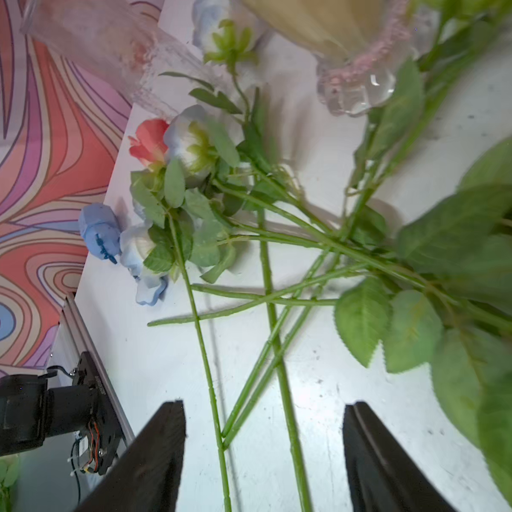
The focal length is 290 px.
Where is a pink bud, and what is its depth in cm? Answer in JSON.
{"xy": [149, 142], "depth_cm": 34.0}
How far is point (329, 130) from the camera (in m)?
0.259
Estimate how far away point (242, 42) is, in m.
0.321
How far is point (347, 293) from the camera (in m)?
0.192
